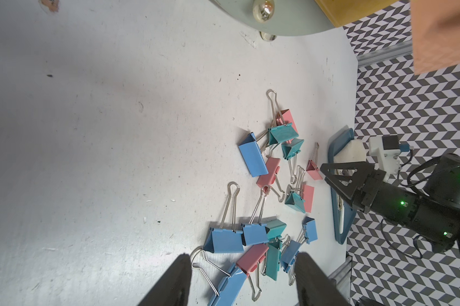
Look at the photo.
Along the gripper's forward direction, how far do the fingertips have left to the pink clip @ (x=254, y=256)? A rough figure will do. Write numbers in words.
eleven centimetres
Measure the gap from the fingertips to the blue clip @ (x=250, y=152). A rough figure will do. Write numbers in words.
sixteen centimetres
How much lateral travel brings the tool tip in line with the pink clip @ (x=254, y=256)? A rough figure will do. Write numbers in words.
right three centimetres
